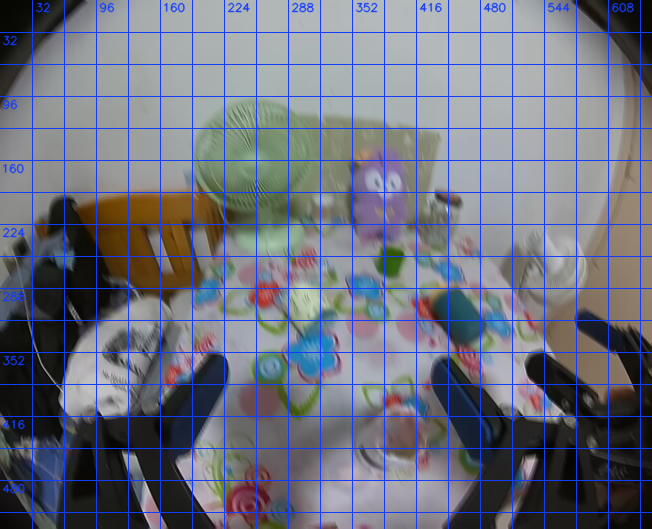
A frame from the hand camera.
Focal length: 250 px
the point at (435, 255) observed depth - 58 cm
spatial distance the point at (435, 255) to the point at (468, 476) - 50 cm
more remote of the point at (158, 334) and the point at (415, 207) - The point at (415, 207)
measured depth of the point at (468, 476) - 21 cm
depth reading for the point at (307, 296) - 36 cm
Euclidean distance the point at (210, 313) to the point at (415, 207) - 61 cm
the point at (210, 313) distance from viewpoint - 40 cm
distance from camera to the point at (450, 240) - 58 cm
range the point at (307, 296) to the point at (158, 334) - 41 cm
